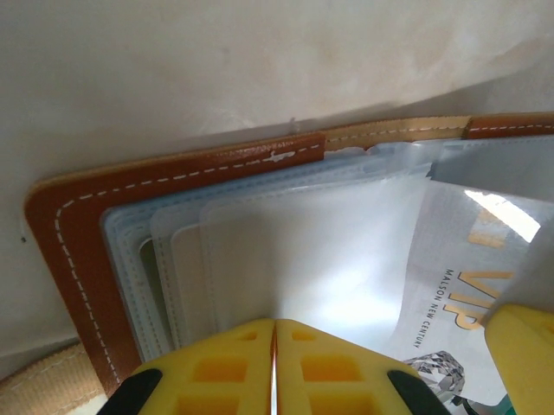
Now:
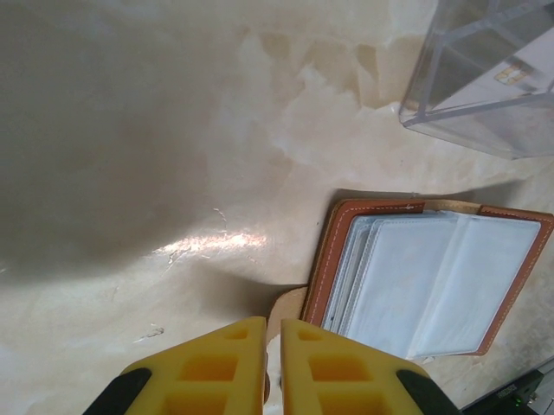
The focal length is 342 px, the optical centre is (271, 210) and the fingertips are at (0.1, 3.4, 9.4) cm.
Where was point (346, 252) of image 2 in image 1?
[123, 281]
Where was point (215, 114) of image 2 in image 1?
out of view
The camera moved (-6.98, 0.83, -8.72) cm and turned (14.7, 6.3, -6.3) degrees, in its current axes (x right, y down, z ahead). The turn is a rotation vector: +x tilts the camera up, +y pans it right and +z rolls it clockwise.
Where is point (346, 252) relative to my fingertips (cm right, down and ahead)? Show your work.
In image 1: (123, 281)
Lens distortion: small
Corrected for the turn = (123, 281) rotated by (-14.7, -6.3, 6.3) degrees = (46, 365)
Disparity in x = 46 - 346 = -300 px
Pixels from centre = 46 - 271 = -225 px
Depth = (focal length * move right - pixels from centre * move ahead) / disparity = (342 * (-6.98) - (-225) * (-8.72)) / (-300) = (-2387.16 - 1962) / (-300) = -4349.16 / (-300) = 14.5 cm
Right of the camera = (x - centre x) * depth / focal length = (346 - 271) * 14.5 / 342 = 3.2 cm
Down from the camera = (y - centre y) * depth / focal length = (252 - 210) * 14.5 / 342 = 1.8 cm
From the fingertips = (right, down, depth) - fingertips = (3.2, 1.8, 14.5) - (0.1, 3.4, 9.4) = (3.1, -1.6, 5.1) cm
Between the fingers? no
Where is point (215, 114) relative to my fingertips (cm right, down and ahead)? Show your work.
In image 1: out of view, so can't triangulate
Depth ~ 9.9 cm
Right of the camera = (x - centre x) * depth / focal length = (215 - 271) * 9.9 / 342 = -1.6 cm
Down from the camera = (y - centre y) * depth / focal length = (114 - 210) * 9.9 / 342 = -2.8 cm
From the fingertips = (right, down, depth) - fingertips = (-1.6, -2.8, 9.9) - (0.1, 3.4, 9.4) = (-1.7, -6.2, 0.5) cm
Between the fingers? no
